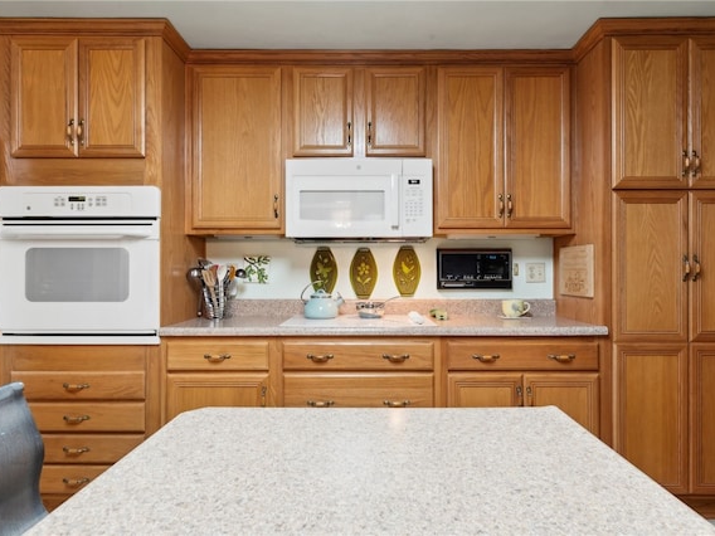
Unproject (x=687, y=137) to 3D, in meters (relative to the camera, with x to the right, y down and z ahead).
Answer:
(1.54, -0.61, 2.10)

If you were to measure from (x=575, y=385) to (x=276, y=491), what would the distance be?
190 centimetres

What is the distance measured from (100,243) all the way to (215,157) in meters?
0.70

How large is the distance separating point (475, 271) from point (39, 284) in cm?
223

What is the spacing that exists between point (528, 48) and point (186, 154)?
1866 millimetres

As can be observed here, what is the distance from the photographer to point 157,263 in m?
2.13

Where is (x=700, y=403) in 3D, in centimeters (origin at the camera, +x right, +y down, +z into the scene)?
(158, 62, 207)

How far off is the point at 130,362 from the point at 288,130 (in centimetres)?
138

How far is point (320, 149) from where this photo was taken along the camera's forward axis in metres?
2.40

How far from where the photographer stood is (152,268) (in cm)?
213

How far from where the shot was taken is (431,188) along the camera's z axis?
2.32 meters

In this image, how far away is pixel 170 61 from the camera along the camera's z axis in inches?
88.8

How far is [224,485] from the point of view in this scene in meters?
0.60

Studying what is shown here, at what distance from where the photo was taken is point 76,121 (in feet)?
7.12

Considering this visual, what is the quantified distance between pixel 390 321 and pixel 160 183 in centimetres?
131

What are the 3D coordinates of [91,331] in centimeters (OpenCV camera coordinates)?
(-122, 29, 212)

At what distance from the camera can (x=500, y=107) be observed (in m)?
2.37

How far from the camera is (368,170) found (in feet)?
7.64
